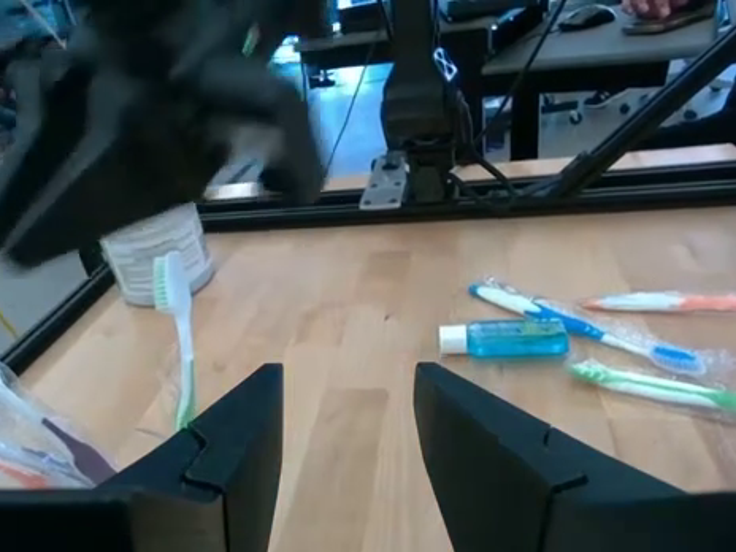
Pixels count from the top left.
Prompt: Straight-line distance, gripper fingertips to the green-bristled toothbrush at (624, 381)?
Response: The green-bristled toothbrush at (624, 381) is 30.7 cm away.

